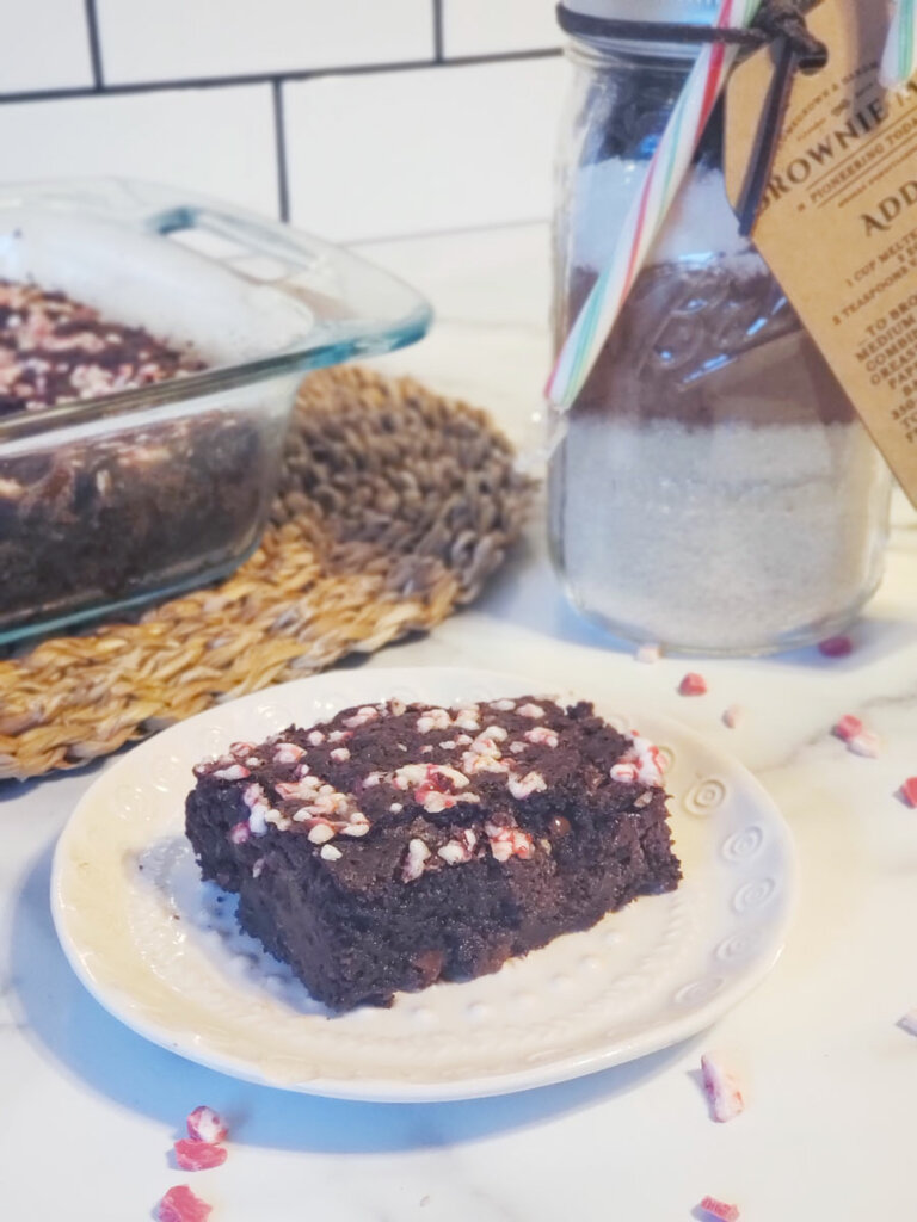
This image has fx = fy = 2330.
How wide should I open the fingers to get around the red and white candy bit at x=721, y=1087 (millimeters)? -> 7 mm
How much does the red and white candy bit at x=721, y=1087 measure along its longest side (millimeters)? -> 15 mm
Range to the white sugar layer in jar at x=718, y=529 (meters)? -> 0.631 m
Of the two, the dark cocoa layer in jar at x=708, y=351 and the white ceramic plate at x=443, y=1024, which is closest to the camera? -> the white ceramic plate
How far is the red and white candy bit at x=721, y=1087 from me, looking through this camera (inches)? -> 19.2 in
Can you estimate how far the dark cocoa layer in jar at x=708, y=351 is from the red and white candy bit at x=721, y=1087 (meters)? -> 0.207 m
